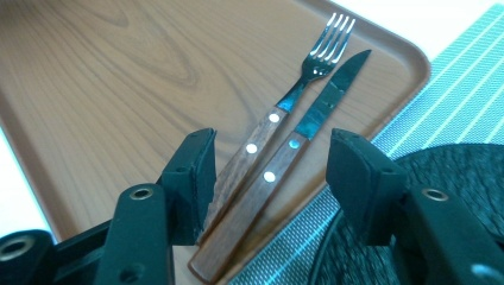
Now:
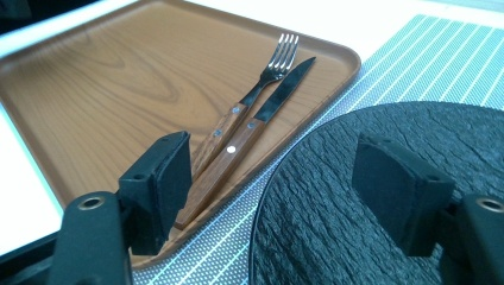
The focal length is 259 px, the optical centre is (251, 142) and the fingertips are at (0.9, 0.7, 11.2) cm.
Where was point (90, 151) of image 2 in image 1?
[87, 146]
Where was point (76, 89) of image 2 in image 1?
[67, 51]
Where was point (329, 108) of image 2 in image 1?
[385, 126]
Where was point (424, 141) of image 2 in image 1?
out of view
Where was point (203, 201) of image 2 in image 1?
[235, 248]
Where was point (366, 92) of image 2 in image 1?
[431, 107]
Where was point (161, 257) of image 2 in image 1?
out of view
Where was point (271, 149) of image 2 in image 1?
[317, 179]
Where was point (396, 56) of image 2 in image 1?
[466, 63]
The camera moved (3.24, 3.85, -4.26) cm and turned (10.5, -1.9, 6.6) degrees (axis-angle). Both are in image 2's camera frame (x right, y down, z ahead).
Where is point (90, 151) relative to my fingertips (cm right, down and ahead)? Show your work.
Match in image 1: (87, 146)
Lens distortion: small
Corrected for the turn = (87, 146) rotated by (-10.5, 1.9, -6.6) degrees = (99, 212)
Shift in y = 212 - 151 = 61 px
Pixels from centre = 212 - 142 = 70 px
Depth = (focal length * move down - pixels from centre * move ahead) / shift = (259 * 3.85 - 70 * (-4.26)) / 61 = (997.15 - (-298.2)) / 61 = 1295.35 / 61 = 21.2 cm
Right of the camera = (x - centre x) * depth / focal length = (90 - 251) * 21.2 / 259 = -13.2 cm
Down from the camera = (y - centre y) * depth / focal length = (151 - 142) * 21.2 / 259 = 0.7 cm
From the fingertips = (right, down, depth) - fingertips = (-13.2, 0.7, 21.2) - (0.9, 0.7, 11.2) = (-14.1, 0.0, 10.0) cm
Would closing now pinch that exact spot? no
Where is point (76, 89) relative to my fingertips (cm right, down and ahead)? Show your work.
Match in image 1: (67, 51)
Lens distortion: small
Corrected for the turn = (67, 51) rotated by (-10.5, 1.9, -6.6) degrees = (80, 123)
Shift in y = 123 - 89 = 34 px
Pixels from centre = 123 - 142 = -19 px
Depth = (focal length * move down - pixels from centre * move ahead) / shift = (259 * 3.85 - (-19) * (-4.26)) / 34 = (997.15 - 80.94) / 34 = 916.21 / 34 = 26.9 cm
Right of the camera = (x - centre x) * depth / focal length = (76 - 251) * 26.9 / 259 = -18.2 cm
Down from the camera = (y - centre y) * depth / focal length = (89 - 142) * 26.9 / 259 = -5.5 cm
From the fingertips = (right, down, depth) - fingertips = (-18.2, -5.5, 26.9) - (0.9, 0.7, 11.2) = (-19.1, -6.2, 15.7) cm
Would closing now pinch that exact spot? no
